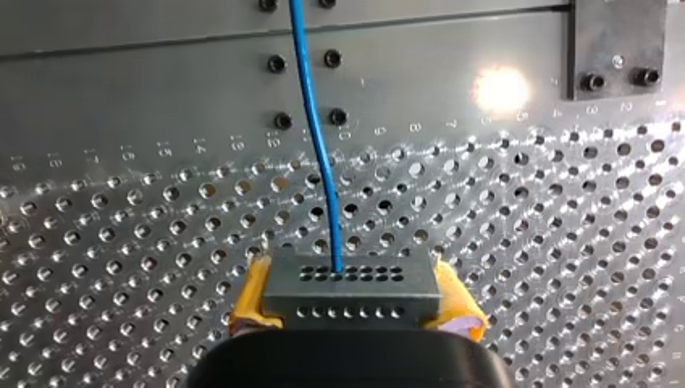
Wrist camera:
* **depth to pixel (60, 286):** 28.6 cm
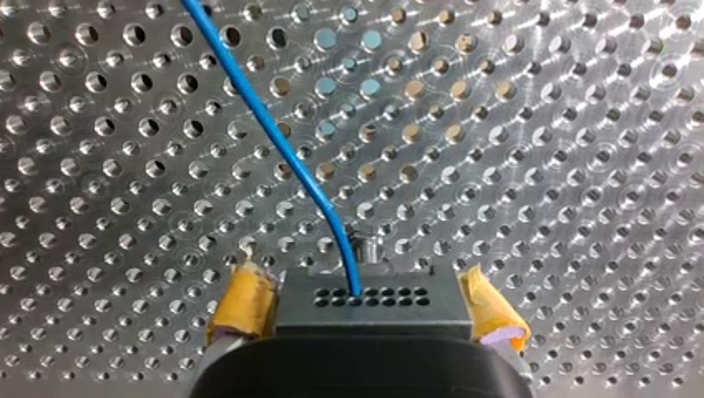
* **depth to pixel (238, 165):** 23.9 cm
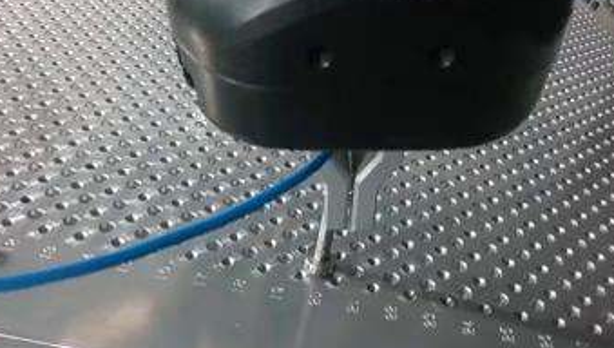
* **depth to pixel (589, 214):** 37.5 cm
